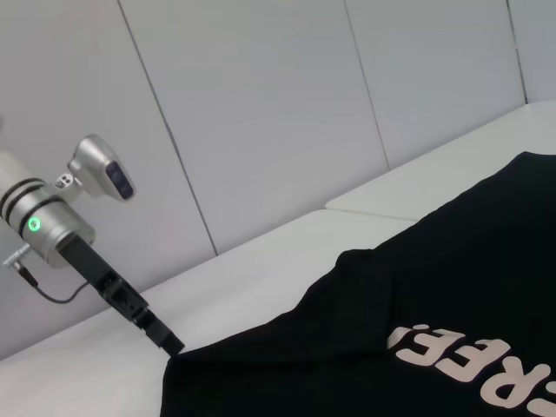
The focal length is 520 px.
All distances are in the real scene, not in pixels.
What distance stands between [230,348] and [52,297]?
15.07 inches

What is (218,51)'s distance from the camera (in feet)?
2.798

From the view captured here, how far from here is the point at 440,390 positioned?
37.9 cm

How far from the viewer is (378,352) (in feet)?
1.477

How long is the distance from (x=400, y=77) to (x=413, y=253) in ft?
1.698

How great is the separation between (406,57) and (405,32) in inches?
1.84

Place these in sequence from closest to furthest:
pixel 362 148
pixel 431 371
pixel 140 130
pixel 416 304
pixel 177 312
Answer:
pixel 431 371, pixel 416 304, pixel 177 312, pixel 140 130, pixel 362 148

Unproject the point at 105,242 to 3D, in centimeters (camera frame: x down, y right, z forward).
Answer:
(5.1, -27.1, 80.5)

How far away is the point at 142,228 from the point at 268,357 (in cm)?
40.9

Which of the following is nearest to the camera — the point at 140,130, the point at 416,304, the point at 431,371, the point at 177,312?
the point at 431,371

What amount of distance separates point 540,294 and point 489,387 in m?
0.130

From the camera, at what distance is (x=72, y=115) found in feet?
2.508

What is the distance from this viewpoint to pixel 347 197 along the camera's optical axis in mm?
950

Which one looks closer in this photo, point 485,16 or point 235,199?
point 235,199

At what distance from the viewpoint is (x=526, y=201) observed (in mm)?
663

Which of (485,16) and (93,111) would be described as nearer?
(93,111)

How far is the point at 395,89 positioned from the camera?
102.9 cm

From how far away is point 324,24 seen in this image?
0.937 meters

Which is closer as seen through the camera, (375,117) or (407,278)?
(407,278)

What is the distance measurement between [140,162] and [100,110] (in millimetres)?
94

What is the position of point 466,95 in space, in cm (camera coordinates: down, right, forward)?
(-23.9, 38.3, 111.3)

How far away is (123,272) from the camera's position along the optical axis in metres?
0.823

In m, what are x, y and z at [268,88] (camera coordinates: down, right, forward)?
(-0.208, -0.025, 0.901)
